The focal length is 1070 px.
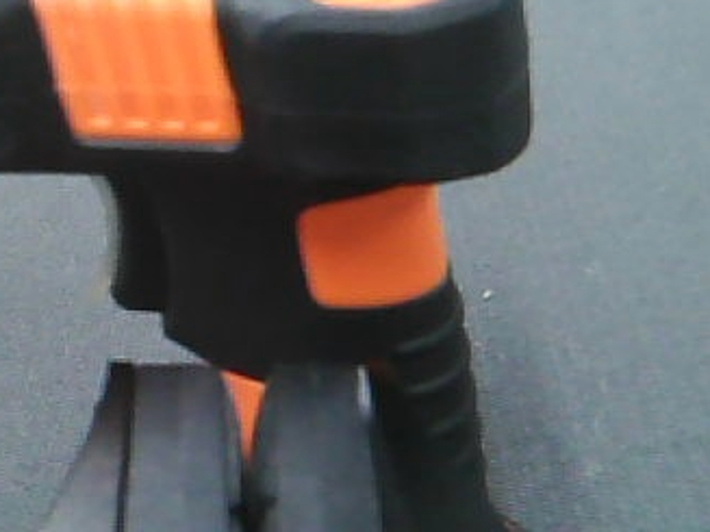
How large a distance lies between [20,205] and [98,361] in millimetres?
121

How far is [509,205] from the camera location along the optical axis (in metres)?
0.379

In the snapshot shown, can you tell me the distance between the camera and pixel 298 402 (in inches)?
4.35

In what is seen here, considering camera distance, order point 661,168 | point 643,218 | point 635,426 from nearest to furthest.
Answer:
point 635,426
point 643,218
point 661,168

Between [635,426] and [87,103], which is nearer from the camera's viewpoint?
[87,103]

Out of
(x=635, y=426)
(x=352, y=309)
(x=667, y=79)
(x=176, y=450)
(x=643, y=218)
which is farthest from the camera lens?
(x=667, y=79)

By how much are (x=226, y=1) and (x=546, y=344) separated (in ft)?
0.697

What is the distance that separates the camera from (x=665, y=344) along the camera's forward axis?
31.1 centimetres

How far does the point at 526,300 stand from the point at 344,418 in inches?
9.19

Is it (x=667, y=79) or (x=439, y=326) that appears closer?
(x=439, y=326)

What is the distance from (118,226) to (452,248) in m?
0.206

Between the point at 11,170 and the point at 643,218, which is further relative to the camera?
the point at 643,218

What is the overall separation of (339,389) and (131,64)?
4.7 cm

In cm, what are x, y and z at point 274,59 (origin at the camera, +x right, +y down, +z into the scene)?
(-0.9, -2.5, 12.7)

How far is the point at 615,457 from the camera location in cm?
28.1

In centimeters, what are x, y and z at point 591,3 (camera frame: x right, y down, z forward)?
(11.1, -12.4, 50.9)

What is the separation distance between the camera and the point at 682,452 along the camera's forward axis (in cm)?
28.0

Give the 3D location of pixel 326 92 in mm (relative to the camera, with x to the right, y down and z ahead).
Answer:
(-3, -21, 130)

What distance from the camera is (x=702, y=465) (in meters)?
0.275

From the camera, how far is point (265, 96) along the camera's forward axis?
5.10 inches

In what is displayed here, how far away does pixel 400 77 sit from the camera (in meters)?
0.130

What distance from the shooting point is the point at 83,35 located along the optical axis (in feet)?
0.407
